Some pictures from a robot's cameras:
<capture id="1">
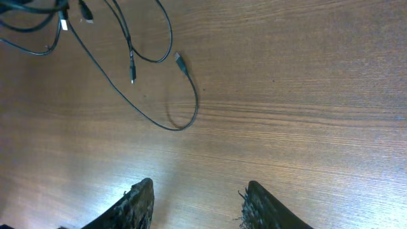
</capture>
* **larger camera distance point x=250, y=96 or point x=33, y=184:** point x=33, y=184
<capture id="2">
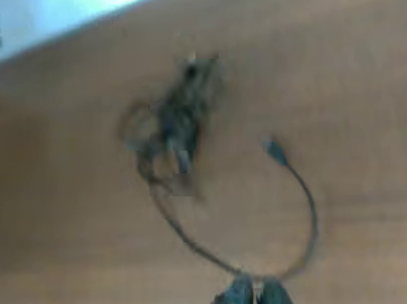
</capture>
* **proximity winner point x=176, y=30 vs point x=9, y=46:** point x=176, y=30
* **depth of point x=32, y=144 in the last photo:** 855 mm
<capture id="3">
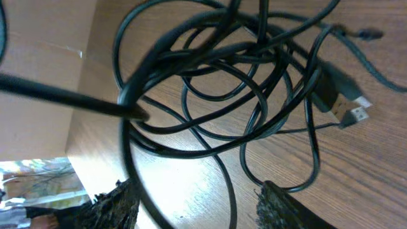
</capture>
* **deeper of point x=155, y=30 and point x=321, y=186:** point x=155, y=30
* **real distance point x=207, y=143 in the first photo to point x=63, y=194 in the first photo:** 476 mm
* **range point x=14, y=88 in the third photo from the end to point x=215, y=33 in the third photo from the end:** 722 mm
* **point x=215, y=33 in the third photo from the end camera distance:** 383 mm
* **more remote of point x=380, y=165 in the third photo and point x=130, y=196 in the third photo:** point x=380, y=165 in the third photo
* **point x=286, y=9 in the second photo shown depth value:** 587 mm
